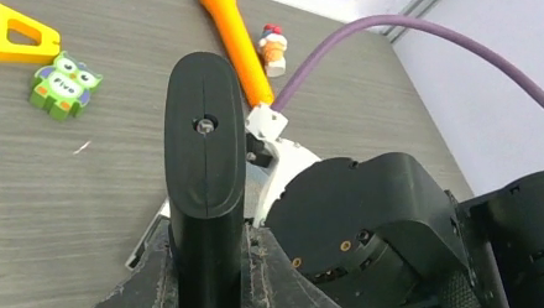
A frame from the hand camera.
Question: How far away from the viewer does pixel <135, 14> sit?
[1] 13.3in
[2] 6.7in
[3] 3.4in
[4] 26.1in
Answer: [4] 26.1in

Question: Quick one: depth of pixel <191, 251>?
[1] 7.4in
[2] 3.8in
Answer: [2] 3.8in

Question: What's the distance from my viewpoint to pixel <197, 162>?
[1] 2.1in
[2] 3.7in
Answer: [2] 3.7in

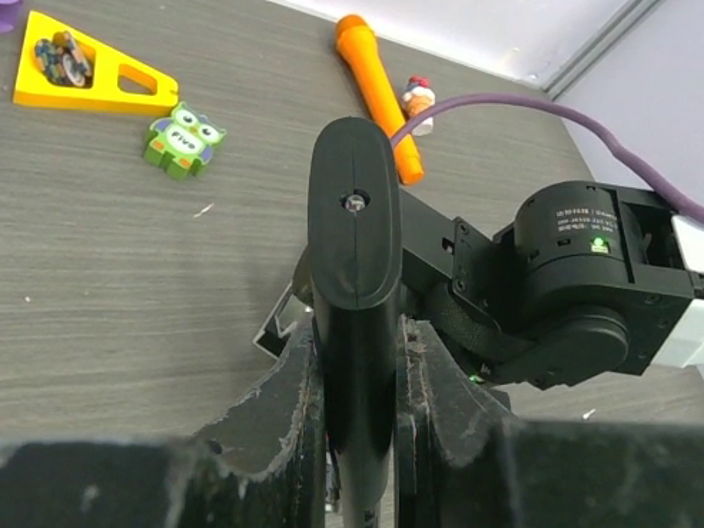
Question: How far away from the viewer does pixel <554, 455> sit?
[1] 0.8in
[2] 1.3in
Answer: [2] 1.3in

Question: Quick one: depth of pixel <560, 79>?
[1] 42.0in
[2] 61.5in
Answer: [1] 42.0in

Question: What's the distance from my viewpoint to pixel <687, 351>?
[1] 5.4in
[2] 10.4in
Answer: [2] 10.4in

